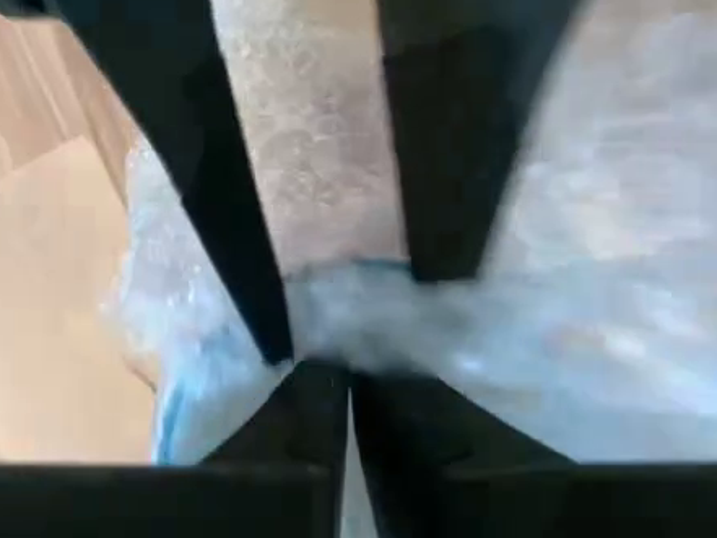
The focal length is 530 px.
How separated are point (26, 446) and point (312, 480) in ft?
0.70

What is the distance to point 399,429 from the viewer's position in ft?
0.23

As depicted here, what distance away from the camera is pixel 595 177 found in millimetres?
161

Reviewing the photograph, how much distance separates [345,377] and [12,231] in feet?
0.61

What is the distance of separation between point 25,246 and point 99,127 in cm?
5.7

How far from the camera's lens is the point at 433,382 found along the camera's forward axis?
80 mm

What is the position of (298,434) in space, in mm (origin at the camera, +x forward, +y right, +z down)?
(62, -7, 20)

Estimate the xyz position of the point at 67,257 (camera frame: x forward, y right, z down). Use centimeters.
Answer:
(20.2, -11.7, -0.5)

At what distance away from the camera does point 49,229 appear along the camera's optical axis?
7.95 inches

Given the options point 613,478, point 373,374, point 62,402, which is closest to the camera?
point 613,478

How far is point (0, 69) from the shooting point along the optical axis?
20.5cm

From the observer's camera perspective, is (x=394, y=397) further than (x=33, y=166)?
No

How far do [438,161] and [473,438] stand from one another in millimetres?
56

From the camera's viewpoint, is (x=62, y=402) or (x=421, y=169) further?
(x=62, y=402)

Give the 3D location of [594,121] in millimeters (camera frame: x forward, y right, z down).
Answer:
(163, 69, -44)

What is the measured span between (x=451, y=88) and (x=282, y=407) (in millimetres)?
64

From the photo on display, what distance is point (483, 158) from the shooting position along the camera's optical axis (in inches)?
3.86

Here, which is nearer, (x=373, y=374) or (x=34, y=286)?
(x=373, y=374)

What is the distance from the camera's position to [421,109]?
0.331 ft

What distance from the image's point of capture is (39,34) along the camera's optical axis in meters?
0.21

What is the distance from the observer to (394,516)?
0.08m

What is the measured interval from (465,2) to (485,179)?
0.03 meters

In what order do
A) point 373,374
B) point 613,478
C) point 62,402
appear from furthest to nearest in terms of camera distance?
point 62,402, point 373,374, point 613,478
